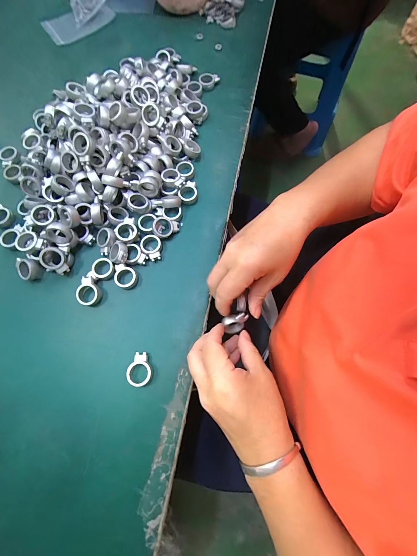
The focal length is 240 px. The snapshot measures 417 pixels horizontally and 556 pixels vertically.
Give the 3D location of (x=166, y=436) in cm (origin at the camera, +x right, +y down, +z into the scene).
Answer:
(-4.3, 16.2, 24.5)

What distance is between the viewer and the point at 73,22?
1.507ft

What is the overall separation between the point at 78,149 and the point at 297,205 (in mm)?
269

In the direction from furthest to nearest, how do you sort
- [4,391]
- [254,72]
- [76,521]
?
[254,72] → [4,391] → [76,521]

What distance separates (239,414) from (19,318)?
269mm

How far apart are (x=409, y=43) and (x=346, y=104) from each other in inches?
11.62

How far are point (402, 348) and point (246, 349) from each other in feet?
0.430

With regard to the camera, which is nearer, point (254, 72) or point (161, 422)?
point (161, 422)

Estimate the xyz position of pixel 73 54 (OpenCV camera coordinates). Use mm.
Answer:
(-240, -398, 425)

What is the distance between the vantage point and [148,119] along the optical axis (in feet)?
1.107

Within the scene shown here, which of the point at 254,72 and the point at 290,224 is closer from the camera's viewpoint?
the point at 290,224

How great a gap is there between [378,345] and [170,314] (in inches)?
8.00

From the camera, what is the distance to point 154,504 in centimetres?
22.7

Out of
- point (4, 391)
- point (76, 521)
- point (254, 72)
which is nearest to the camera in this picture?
point (76, 521)

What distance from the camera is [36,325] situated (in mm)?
278

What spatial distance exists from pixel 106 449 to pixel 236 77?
0.553 m

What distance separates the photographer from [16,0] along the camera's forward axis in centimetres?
48.6

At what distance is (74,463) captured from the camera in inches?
9.45

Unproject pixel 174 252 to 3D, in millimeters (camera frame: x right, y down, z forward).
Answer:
(-43, -33, 308)

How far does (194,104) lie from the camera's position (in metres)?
0.364

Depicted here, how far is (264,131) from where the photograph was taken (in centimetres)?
107.1

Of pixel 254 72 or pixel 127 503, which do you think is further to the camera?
pixel 254 72

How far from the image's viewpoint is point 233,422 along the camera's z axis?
0.199 metres
